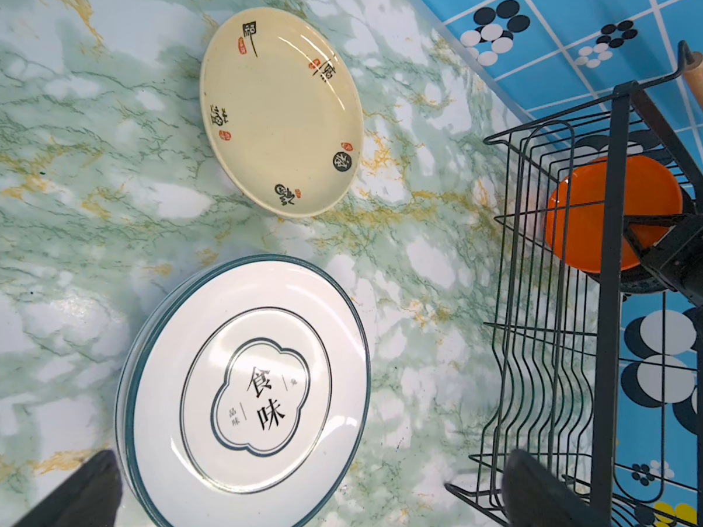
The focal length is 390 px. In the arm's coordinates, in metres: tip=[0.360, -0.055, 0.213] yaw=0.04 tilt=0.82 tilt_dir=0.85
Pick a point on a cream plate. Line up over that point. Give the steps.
Cream plate: at (279, 108)
Where the gripper would land: (138, 367)
Gap right in the image ≈ 0.112 m
Gap up in the image ≈ 0.181 m
Image right, in the arm's axes = (cos(yaw), sin(yaw)) = (cos(0.04), sin(0.04)) = (0.999, 0.040)
Image up, in the arm's axes = (-sin(yaw), cos(yaw)) = (-0.040, 0.999)
Move = gap right · image right + gap up · image up = 0.112 · (0.999, 0.040) + 0.181 · (-0.040, 0.999) = (0.105, 0.185) m
Goal = tip + move = (0.360, -0.055) + (0.105, 0.185) = (0.465, 0.130) m
Length of the move = √(0.105² + 0.185²) = 0.213 m
Already lined up (within 0.02 m)? 0.213 ≥ 0.02, so no
